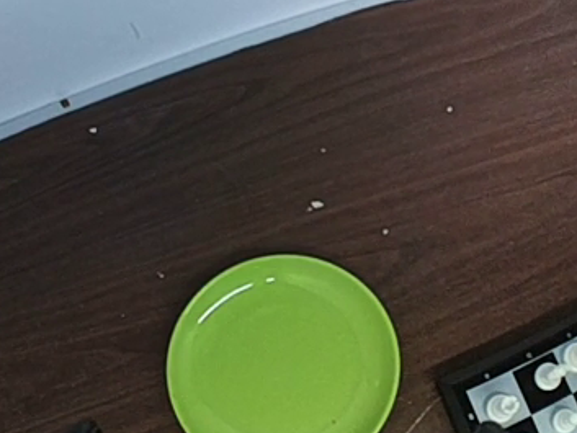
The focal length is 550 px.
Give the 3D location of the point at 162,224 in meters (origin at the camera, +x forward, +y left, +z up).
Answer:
(0.421, 0.098, -0.007)

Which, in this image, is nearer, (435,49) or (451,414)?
(451,414)

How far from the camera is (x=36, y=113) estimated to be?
0.49 m

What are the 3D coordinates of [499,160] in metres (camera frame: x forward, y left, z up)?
(0.410, -0.166, 0.042)

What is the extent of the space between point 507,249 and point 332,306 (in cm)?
13.4

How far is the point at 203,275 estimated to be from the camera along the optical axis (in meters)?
0.40

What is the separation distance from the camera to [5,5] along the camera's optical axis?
401mm

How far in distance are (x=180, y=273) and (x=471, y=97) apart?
0.28m

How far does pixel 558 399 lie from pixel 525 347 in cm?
4.2

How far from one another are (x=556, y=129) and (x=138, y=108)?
0.36 meters

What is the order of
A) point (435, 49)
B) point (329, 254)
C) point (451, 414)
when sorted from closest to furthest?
point (451, 414), point (329, 254), point (435, 49)

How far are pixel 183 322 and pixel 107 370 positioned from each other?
0.239 ft

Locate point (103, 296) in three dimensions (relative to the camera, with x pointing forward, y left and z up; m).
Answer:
(0.400, 0.139, -0.062)

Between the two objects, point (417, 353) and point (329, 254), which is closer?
point (417, 353)

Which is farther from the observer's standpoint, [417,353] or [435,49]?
[435,49]

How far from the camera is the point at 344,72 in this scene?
464mm

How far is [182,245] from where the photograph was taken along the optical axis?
1.348ft

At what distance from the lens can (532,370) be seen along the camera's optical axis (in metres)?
0.32

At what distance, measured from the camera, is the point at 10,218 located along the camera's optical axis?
44.1 centimetres

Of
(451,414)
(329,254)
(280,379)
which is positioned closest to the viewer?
(451,414)

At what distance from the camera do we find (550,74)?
1.444 feet

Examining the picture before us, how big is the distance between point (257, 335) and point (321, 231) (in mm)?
91

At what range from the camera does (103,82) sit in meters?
0.50
